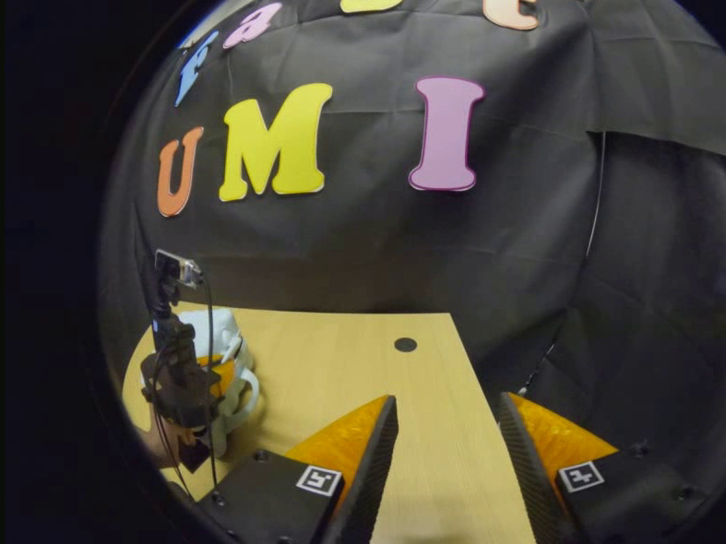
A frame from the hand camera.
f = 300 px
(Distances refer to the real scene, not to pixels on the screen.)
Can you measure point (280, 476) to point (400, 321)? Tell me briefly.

It comes to 77.0 cm.

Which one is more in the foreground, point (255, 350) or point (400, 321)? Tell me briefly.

Point (255, 350) is closer.

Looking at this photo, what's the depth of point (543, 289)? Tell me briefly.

The depth is 78.6 cm.

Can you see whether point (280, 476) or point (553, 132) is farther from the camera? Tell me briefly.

Point (553, 132), it's more distant.

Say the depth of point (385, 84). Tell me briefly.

61.0 cm.

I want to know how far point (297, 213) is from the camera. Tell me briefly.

That's 75.6 cm.

